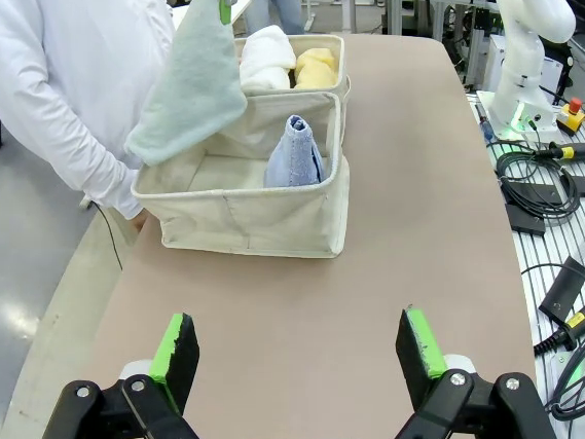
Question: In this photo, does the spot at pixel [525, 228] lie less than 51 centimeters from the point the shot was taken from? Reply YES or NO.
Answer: NO

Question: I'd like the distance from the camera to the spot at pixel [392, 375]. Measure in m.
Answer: 0.404 meters

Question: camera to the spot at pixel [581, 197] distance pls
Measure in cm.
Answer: 71.6 centimeters

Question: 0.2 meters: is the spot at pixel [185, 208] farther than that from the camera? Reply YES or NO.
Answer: YES

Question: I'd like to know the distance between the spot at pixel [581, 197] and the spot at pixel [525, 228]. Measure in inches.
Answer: 9.2 inches

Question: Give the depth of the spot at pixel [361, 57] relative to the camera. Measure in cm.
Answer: 90.1 centimeters

